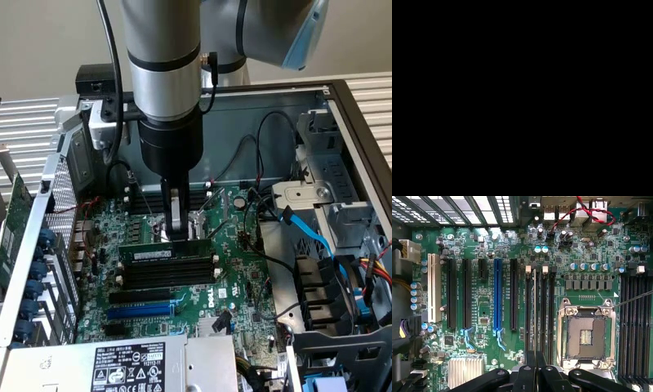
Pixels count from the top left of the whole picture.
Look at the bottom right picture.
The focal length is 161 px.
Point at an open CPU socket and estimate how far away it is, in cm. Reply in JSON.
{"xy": [586, 337], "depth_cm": 21.1}
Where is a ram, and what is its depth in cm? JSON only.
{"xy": [535, 301], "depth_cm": 20.6}
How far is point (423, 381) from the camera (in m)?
0.210
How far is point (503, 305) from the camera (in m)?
0.213
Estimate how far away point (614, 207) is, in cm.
19.3
